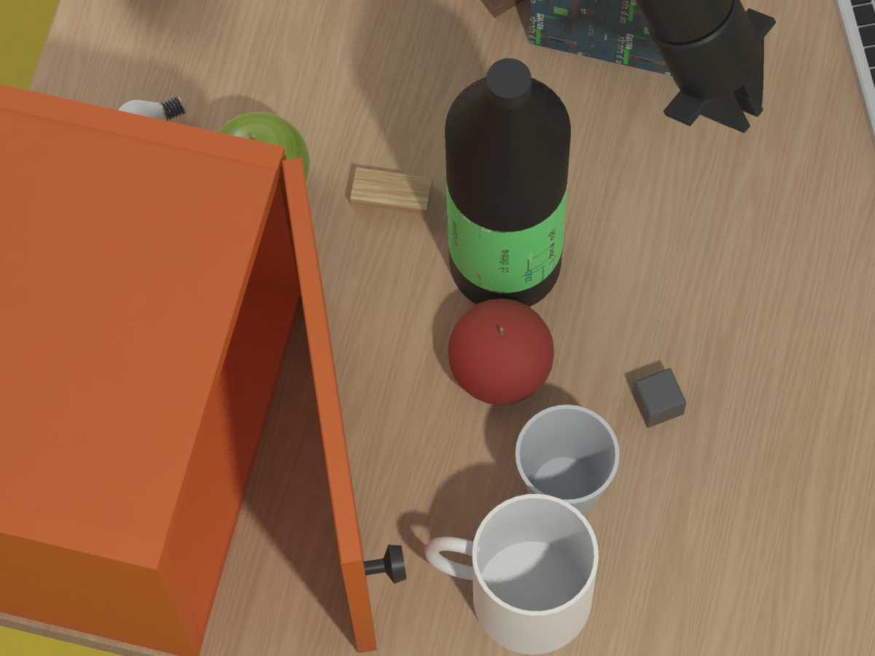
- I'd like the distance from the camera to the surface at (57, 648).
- 2.46 meters
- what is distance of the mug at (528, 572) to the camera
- 1.84 meters
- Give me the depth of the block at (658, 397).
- 1.86 meters
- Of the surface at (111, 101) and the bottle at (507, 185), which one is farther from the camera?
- the surface at (111, 101)
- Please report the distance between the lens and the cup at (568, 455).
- 1.87 meters
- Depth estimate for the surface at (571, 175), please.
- 1.96 meters
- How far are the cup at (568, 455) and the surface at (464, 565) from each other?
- 0.12 meters
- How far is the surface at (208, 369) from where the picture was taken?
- 1.65 meters
